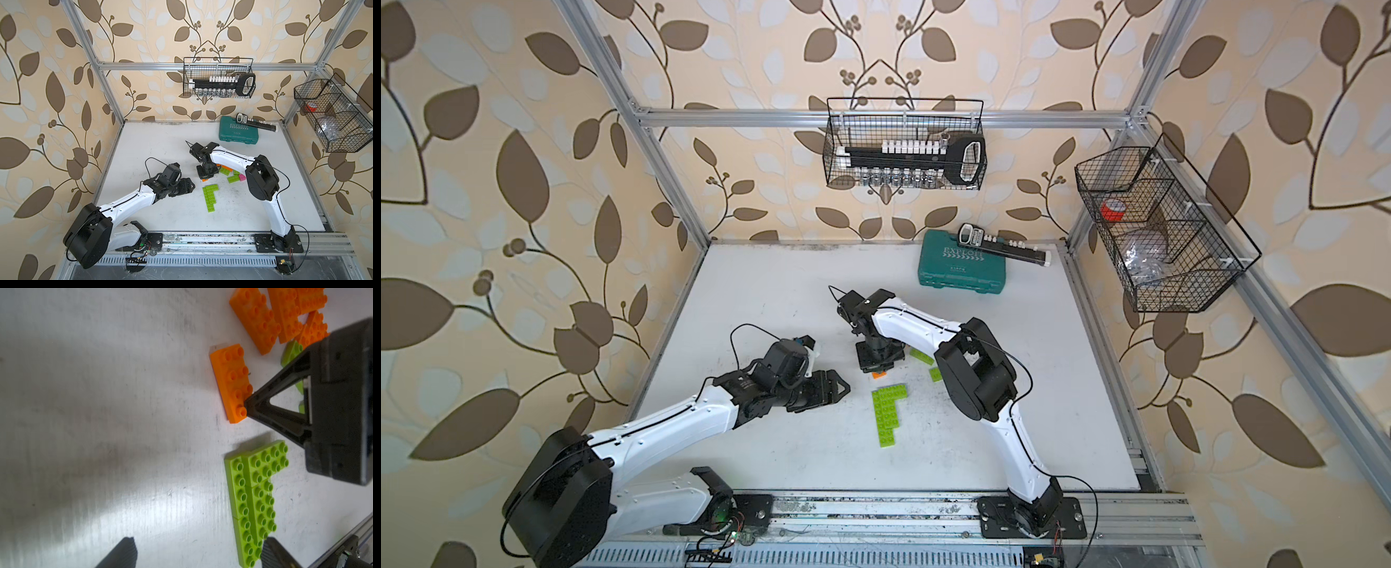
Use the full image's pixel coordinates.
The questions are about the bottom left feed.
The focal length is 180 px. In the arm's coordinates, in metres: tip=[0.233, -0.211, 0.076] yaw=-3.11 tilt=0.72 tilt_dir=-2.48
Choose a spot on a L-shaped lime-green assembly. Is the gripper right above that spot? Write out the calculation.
L-shaped lime-green assembly: at (251, 497)
Where the gripper would land: (155, 506)
Gap right in the picture ~ 0.098 m
Gap up in the picture ~ -0.006 m, ignoring height (the point only appears above the landing spot because of the viewpoint)
Picture right, in the arm's axes = (cos(yaw), sin(yaw)) = (cos(-3.11), sin(-3.11)) = (-1.000, -0.032)
Picture up, in the arm's axes = (-sin(yaw), cos(yaw)) = (0.032, -1.000)
Move = gap right * picture right + gap up * picture up = 0.098 * (-1.000, -0.032) + (-0.006) * (0.032, -1.000) = (-0.098, 0.003) m
Target = tip + move = (0.233, -0.211) + (-0.098, 0.003) = (0.135, -0.208) m
Length of the move = sqrt((-0.098)**2 + 0.003**2) = 0.098 m
Lined up (within 0.02 m)? 0.098 >= 0.02, so no
